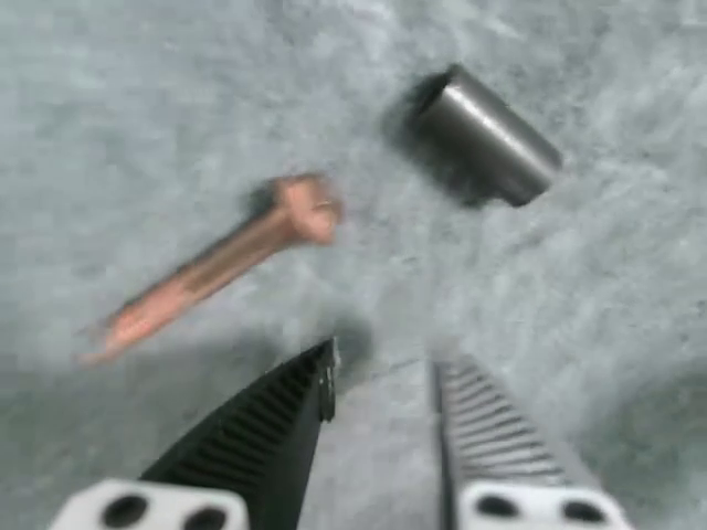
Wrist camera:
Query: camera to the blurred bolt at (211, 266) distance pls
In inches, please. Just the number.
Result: 5.0
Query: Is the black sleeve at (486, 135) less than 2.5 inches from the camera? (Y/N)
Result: N
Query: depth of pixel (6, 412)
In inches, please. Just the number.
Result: 5.8
